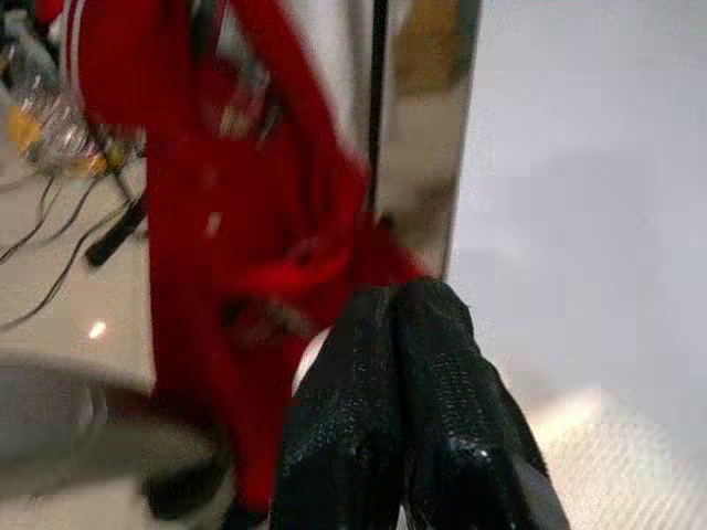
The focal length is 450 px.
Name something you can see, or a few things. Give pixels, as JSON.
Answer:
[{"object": "red garment", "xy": [239, 210]}]

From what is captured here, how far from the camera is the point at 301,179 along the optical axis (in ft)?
1.226

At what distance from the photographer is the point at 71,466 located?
0.370 metres

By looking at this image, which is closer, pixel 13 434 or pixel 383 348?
pixel 383 348

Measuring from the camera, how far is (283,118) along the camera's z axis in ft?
1.130

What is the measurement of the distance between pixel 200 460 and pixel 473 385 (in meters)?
0.555

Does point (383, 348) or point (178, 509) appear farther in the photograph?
point (178, 509)

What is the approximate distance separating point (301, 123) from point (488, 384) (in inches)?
12.31

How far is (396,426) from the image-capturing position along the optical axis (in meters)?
0.060

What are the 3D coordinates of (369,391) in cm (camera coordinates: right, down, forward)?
(0.2, 1.9, 6.2)

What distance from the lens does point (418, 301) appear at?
81mm

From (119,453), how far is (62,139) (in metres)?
1.164

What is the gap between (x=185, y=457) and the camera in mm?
499

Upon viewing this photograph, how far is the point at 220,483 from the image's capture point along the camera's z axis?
0.555 metres

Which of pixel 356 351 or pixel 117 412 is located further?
pixel 117 412

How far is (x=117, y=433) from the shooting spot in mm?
398

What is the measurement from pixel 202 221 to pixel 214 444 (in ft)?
1.032

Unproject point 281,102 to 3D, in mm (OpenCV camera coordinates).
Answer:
(-55, -119, 334)
